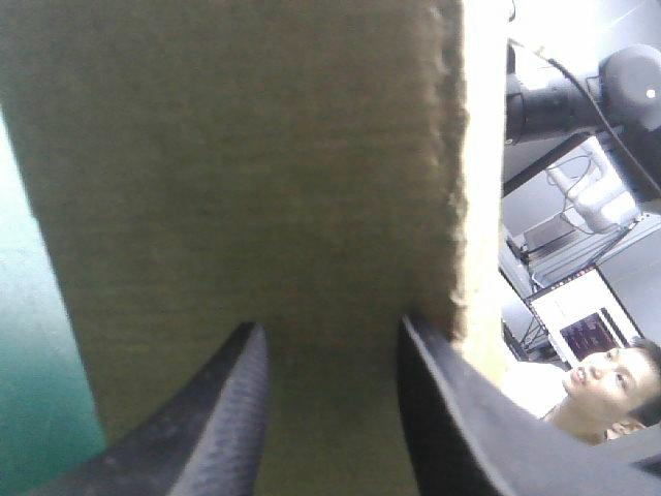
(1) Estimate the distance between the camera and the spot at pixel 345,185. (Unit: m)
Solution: It's about 0.110m away.
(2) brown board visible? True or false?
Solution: true
